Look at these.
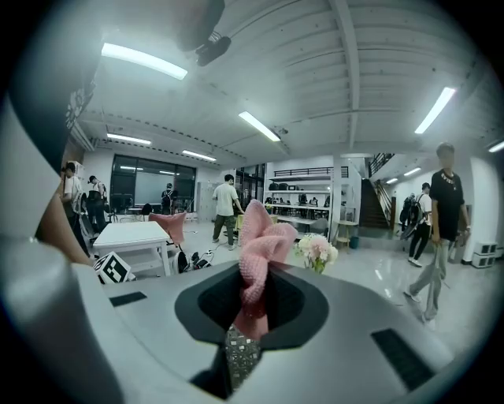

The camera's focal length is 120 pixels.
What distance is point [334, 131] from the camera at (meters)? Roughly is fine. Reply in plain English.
Point [334, 131] lies at roughly 2.2 m from the camera.
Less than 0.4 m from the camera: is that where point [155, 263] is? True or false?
false
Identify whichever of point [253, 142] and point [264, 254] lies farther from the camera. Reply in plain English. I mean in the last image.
Of the two, point [253, 142] and point [264, 254], the farther is point [253, 142].
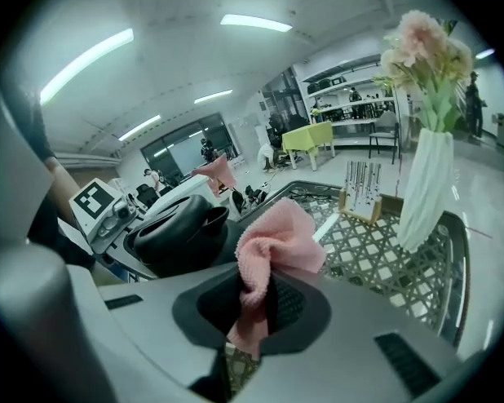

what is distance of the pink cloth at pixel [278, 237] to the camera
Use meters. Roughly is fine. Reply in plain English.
The pink cloth at pixel [278, 237] lies at roughly 0.1 m from the camera.
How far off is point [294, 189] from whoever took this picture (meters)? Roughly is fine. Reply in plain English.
The range from the camera to point [294, 189] is 0.5 m.
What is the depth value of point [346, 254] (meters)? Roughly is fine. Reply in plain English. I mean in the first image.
Point [346, 254] sits 2.2 m from the camera.
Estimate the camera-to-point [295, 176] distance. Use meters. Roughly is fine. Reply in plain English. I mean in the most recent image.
The camera is separated from point [295, 176] by 2.2 m.
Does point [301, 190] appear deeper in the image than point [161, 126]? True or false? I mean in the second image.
false
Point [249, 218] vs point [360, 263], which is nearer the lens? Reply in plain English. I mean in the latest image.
In the comparison between point [249, 218] and point [360, 263], the closer to the camera is point [360, 263].
